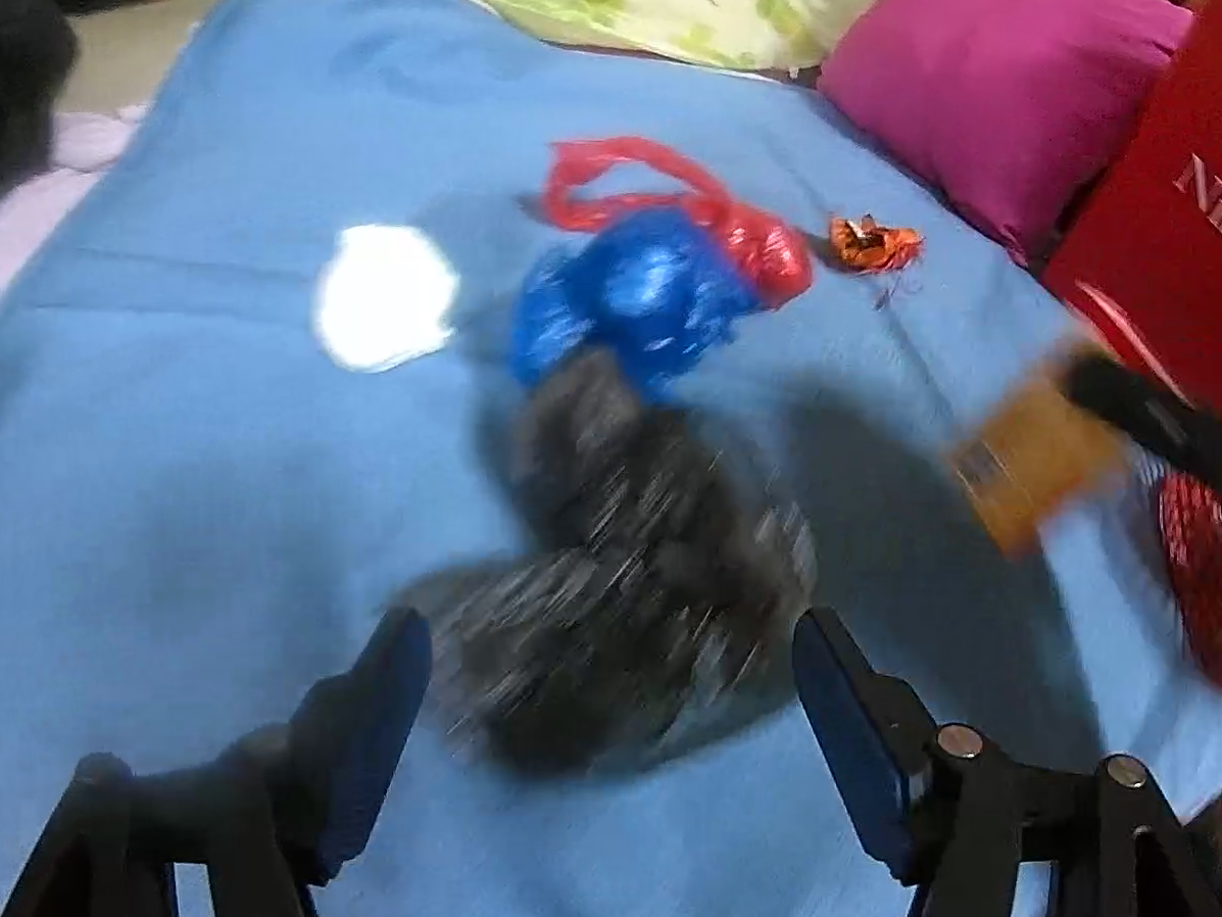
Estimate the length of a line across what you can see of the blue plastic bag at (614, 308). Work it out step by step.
Physical size ≈ 6.5 cm
Endpoints: (562, 249), (674, 377)
Apparent size = √((674 − 562)² + (377 − 249)²) = 170 px
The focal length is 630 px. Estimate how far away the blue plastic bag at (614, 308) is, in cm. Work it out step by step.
Distance = focal length × physical size / apparent size = 630 × 6.5 / 170 = 24.1 cm
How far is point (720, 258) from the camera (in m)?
0.238
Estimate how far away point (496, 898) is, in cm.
13.9
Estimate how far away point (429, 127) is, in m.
0.388
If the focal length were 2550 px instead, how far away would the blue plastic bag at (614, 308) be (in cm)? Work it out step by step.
Distance = focal length × physical size / apparent size = 2550 × 6.5 / 170 = 97.5 cm
